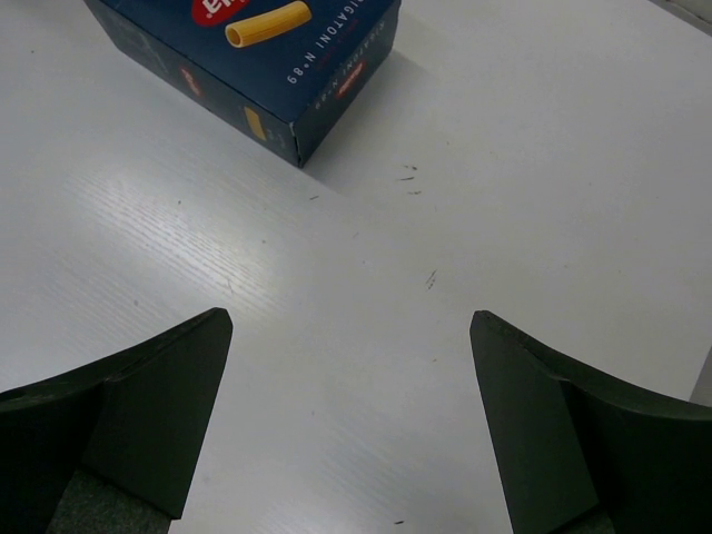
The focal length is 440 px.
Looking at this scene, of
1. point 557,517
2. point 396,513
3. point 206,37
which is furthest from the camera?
point 396,513

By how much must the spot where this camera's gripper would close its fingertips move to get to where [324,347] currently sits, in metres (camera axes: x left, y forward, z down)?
(0.026, 0.188, 0.046)

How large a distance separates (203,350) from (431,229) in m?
0.262

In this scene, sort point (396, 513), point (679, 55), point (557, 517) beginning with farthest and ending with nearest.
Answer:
point (679, 55) → point (396, 513) → point (557, 517)

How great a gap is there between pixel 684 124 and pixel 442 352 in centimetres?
31.5

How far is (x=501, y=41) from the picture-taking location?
1.322 feet

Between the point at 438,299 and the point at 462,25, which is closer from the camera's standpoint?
the point at 438,299

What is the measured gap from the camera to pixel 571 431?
0.077m

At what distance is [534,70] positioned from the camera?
0.400 meters

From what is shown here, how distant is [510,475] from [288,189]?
0.960 feet

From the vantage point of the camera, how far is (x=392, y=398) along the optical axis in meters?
0.334

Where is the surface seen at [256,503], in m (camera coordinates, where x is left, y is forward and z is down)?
(0.079, 0.312, 0.173)

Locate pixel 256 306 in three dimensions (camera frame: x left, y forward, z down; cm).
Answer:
(8.5, 33.9, 3.3)

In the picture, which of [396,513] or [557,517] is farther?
[396,513]

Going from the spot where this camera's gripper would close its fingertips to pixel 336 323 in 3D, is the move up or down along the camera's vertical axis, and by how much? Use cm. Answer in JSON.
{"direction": "down", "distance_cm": 2.7}

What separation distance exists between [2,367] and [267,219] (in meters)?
0.220

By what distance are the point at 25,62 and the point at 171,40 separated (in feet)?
0.544

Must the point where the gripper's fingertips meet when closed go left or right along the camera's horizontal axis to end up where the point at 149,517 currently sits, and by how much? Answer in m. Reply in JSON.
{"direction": "left", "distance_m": 0.043}

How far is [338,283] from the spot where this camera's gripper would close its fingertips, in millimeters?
200

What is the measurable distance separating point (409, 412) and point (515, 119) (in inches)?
10.55

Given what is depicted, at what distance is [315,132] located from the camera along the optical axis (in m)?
0.339

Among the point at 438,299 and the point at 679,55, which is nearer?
the point at 438,299

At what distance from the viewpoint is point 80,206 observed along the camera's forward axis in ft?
1.126

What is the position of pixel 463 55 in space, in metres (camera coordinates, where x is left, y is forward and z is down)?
(-0.089, 0.397, -0.191)

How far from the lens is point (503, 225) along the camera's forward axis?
1.209 ft

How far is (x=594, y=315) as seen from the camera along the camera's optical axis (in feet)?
1.180

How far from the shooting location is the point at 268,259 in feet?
1.139
